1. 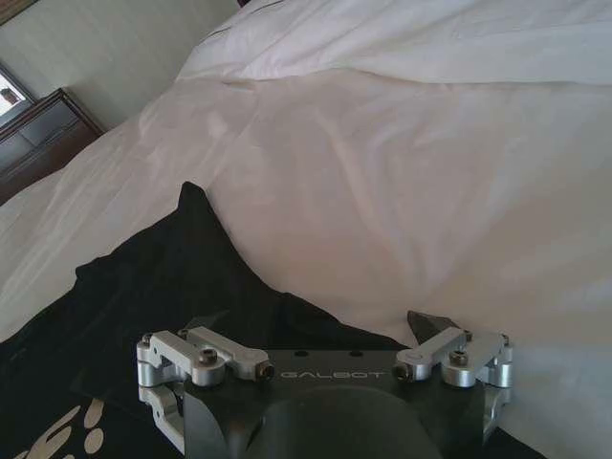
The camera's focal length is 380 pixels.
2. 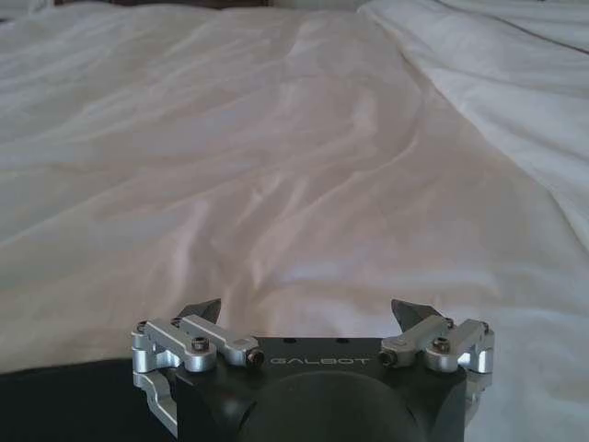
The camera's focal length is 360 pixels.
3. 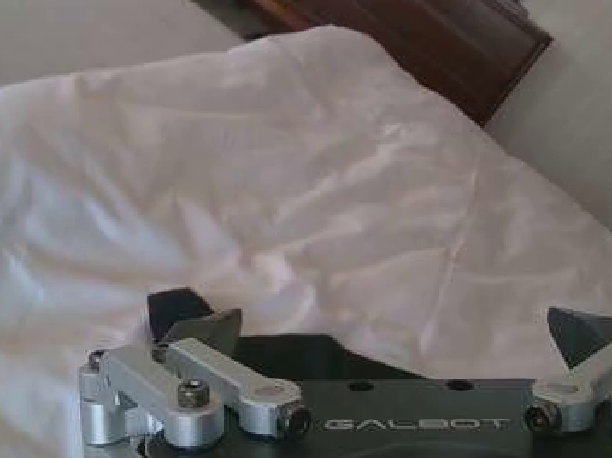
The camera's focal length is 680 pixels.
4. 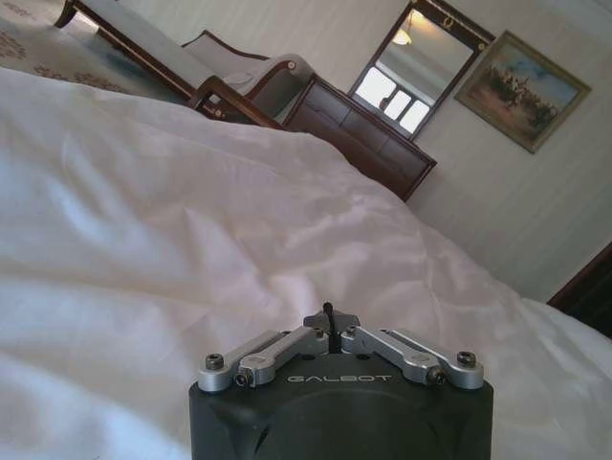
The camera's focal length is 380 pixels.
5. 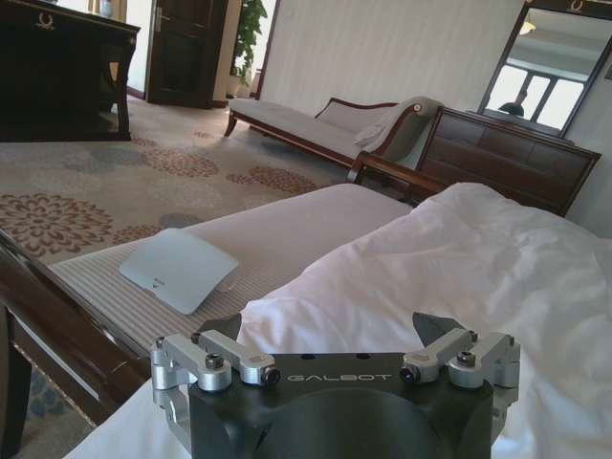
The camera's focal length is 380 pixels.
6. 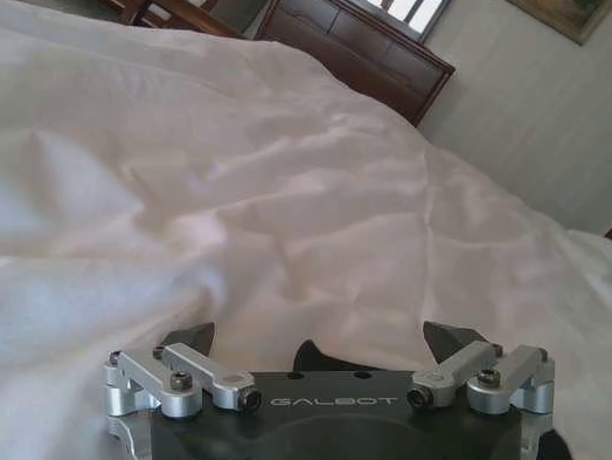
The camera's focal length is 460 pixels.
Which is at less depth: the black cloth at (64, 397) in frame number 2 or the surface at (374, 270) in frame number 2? the black cloth at (64, 397) in frame number 2
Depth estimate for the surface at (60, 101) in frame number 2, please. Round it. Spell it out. fifty-three centimetres
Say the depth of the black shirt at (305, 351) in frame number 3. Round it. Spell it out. fifty-seven centimetres
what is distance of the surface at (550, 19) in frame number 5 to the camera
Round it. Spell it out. two hundred eighty-four centimetres
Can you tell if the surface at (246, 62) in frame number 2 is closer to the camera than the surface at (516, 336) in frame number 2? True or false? false
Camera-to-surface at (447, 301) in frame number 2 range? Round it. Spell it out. twenty-four centimetres
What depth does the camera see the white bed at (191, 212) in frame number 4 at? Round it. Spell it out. thirty-three centimetres
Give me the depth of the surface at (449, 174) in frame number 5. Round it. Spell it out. three hundred six centimetres
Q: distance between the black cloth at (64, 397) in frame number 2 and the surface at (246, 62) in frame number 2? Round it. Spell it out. sixty-five centimetres
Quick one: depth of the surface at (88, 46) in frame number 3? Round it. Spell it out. one hundred twenty-one centimetres
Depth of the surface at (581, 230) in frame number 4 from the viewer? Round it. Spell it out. three hundred ten centimetres
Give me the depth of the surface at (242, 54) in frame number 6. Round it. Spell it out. eighty-five centimetres
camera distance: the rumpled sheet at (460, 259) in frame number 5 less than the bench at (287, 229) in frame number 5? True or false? true
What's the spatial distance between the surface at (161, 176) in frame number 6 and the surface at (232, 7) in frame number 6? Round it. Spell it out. two hundred sixty-nine centimetres
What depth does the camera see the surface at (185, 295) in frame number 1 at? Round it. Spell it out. twenty-nine centimetres
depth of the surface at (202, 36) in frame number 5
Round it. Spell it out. four hundred twenty-four centimetres
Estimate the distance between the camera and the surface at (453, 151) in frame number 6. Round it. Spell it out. three hundred twenty-five centimetres
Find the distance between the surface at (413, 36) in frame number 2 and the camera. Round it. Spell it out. eighty-three centimetres
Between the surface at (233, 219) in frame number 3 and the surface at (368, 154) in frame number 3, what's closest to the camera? the surface at (233, 219) in frame number 3
